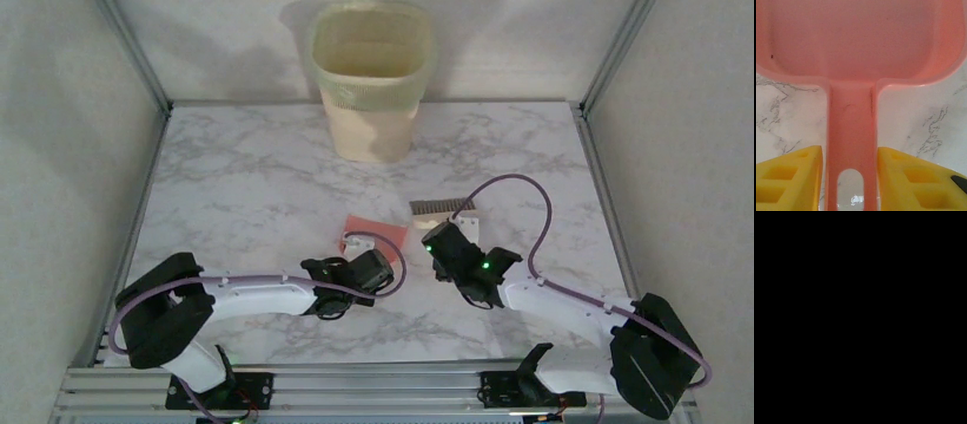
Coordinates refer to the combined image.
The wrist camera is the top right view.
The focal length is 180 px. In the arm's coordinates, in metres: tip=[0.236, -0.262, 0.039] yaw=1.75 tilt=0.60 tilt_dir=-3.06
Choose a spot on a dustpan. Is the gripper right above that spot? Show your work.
Dustpan: at (849, 36)
Going straight down, the gripper lands at: (849, 152)
Error right in the image ≈ 0.001 m
Error up in the image ≈ 0.078 m
Image right, in the arm's axes = (cos(yaw), sin(yaw)) = (cos(1.75), sin(1.75)) = (-0.178, 0.984)
Image up, in the arm's axes = (-sin(yaw), cos(yaw)) = (-0.984, -0.178)
Move = error right * image right + error up * image up = 0.001 * (-0.178, 0.984) + 0.078 * (-0.984, -0.178) = (-0.077, -0.013) m
Goal = tip + move = (0.236, -0.262) + (-0.077, -0.013) = (0.159, -0.275) m
Length of the move = sqrt((-0.077)^2 + (-0.013)^2) = 0.078 m
Lined up (within 0.02 m)? 0.078 >= 0.02, so no
